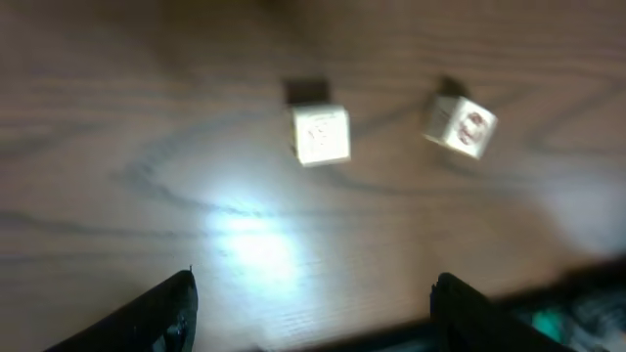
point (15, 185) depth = 17.3 cm
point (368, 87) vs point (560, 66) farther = point (560, 66)
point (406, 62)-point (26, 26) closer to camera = point (26, 26)
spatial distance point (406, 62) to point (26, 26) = 21.2 cm
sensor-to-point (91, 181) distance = 18.3 cm
